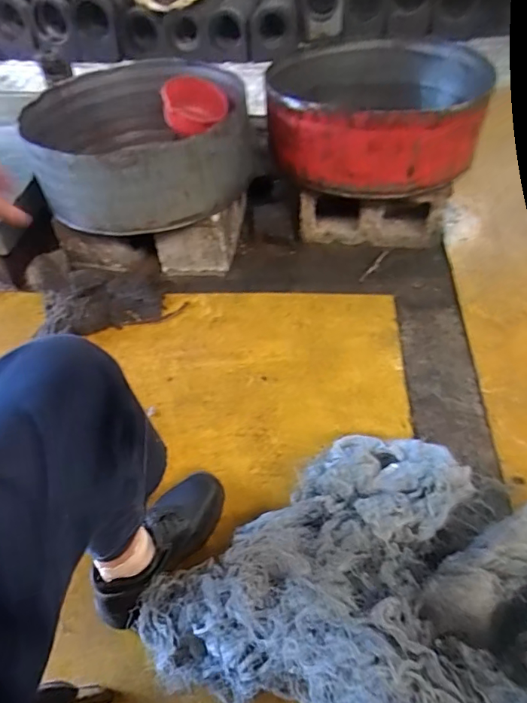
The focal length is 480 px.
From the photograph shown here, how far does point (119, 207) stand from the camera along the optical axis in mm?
1069

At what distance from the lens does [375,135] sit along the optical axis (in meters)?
1.04

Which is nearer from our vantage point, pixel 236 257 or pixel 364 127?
pixel 364 127

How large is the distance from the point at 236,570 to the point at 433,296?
793mm

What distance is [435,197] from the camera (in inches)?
46.28

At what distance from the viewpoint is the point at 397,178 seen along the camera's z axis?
1.11 m

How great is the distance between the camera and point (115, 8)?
7.420 ft

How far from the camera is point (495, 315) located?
1094 millimetres

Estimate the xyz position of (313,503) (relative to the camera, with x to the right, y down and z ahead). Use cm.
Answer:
(8.1, 24.4, 76.6)

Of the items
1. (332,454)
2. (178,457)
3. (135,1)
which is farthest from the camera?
(135,1)

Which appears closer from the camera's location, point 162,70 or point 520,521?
point 520,521

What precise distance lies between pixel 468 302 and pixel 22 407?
1008mm

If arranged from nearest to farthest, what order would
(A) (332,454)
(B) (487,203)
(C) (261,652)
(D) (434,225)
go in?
(C) (261,652) → (A) (332,454) → (D) (434,225) → (B) (487,203)

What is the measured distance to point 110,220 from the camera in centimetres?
109.6

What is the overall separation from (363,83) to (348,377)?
32.44 inches

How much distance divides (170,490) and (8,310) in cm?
69.4

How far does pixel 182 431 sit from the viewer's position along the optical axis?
956mm

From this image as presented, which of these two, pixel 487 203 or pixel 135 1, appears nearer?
pixel 487 203

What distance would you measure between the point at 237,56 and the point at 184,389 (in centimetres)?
206.3

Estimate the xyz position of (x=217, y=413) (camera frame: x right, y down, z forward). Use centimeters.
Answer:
(-9.6, 12.8, 98.3)

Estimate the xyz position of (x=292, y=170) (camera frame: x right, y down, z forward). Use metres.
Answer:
(0.070, -0.439, 1.153)

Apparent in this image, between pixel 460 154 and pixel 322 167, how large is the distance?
0.31 m

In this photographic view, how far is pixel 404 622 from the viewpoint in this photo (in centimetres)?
56.2
